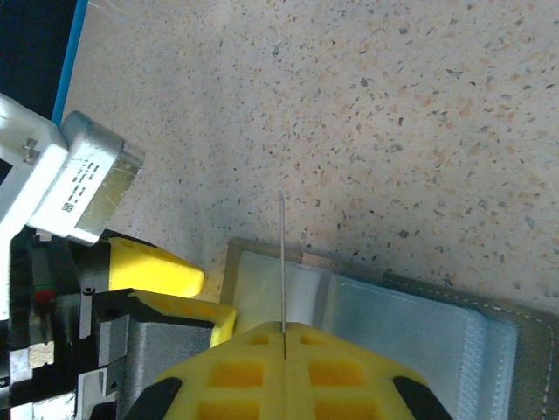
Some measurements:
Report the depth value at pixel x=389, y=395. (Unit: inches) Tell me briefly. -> In camera coordinates, pixel x=389, y=395 has a depth of 2.3 inches.
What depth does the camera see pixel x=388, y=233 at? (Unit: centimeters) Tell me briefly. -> Relative to the camera, pixel x=388, y=233 sits at a depth of 14.2 centimeters.
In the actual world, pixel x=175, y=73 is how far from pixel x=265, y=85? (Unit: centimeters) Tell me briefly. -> A string stretched from pixel x=175, y=73 to pixel x=265, y=85 would measure 12.1 centimeters.
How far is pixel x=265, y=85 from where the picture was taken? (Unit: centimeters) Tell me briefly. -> Pixel x=265, y=85 has a depth from the camera of 20.9 centimeters.
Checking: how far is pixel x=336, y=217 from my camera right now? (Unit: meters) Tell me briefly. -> Measured from the camera, pixel x=336, y=217 is 0.160 meters away.
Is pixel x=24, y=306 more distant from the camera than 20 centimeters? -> No.
